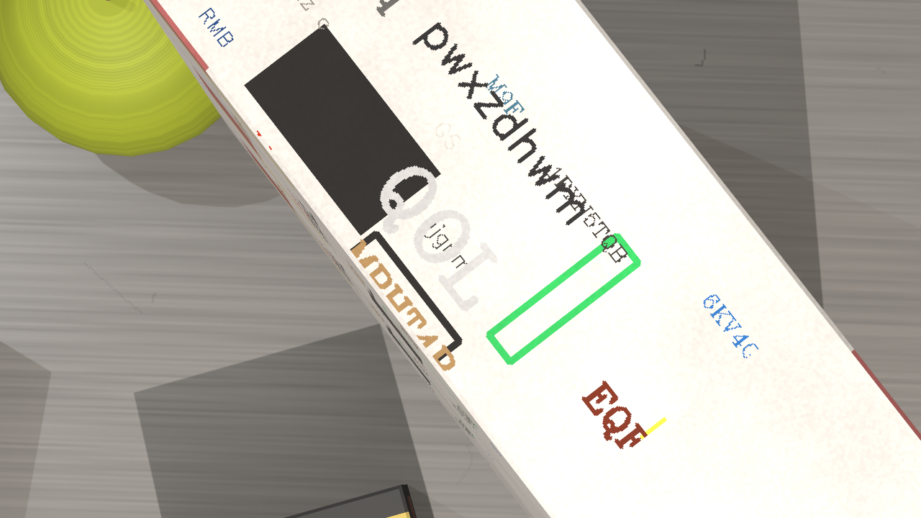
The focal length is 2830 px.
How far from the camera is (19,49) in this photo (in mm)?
704

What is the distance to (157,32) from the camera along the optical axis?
2.285ft

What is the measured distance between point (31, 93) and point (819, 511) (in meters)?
0.306

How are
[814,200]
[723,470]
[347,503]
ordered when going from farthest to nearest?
[814,200] → [347,503] → [723,470]

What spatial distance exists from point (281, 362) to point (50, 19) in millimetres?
116

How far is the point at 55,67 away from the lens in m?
0.700

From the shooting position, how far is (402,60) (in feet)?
1.545

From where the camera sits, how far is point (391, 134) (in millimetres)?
470

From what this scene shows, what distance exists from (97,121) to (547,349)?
0.872ft

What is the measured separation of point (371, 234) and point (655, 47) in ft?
0.996

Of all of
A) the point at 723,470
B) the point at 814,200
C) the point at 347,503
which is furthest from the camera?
the point at 814,200

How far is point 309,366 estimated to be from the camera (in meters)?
0.753

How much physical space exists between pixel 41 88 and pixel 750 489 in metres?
0.295

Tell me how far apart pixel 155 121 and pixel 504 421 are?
0.263 metres

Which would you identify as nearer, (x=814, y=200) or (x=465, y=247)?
(x=465, y=247)

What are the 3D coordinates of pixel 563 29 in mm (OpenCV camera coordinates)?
(17, -38, 471)

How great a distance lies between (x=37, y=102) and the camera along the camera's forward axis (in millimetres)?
710

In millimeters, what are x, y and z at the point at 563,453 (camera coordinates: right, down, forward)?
(17, 32, 466)

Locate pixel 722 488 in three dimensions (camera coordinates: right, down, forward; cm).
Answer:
(4.3, 3.8, 46.5)

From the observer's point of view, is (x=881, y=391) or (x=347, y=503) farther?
(x=347, y=503)

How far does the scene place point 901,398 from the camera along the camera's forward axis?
75.2 centimetres

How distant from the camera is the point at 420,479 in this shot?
75.1cm
